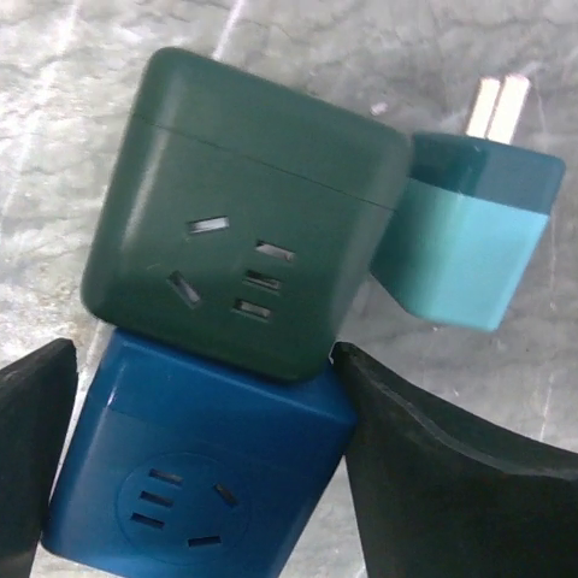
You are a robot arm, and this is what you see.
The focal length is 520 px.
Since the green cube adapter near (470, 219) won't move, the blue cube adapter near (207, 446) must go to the right in the image to meet it.
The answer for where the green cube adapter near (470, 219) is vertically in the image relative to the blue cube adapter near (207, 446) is up.
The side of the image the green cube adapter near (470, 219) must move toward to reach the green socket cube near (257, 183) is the left.
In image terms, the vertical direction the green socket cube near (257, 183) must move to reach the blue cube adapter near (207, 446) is down.
